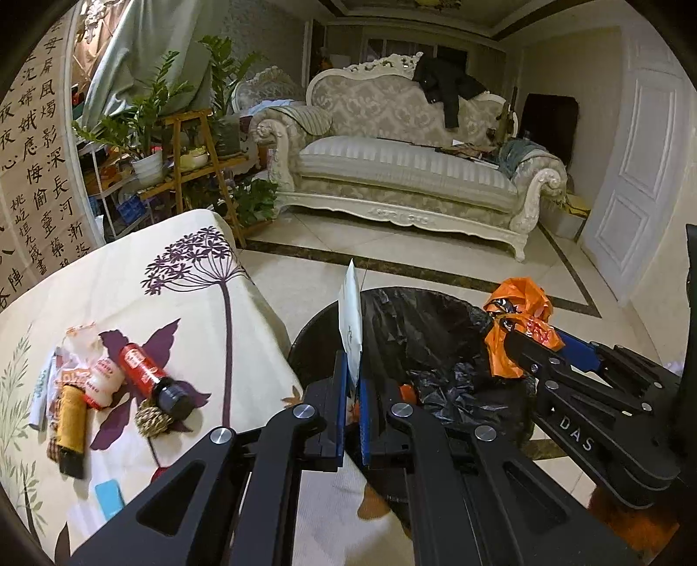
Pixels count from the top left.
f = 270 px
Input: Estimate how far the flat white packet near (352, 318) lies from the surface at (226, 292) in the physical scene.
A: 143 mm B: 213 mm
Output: A
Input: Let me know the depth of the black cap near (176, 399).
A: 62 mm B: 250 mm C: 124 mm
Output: C
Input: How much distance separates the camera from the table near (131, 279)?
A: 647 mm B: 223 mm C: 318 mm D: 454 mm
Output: B
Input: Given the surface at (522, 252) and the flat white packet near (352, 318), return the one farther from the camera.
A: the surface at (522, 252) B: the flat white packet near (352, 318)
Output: A
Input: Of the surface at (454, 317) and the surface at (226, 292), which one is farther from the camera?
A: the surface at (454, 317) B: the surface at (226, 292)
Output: A
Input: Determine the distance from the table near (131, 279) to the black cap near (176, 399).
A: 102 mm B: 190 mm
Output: B
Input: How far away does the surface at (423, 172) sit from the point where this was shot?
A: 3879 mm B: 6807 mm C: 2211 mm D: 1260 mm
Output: D
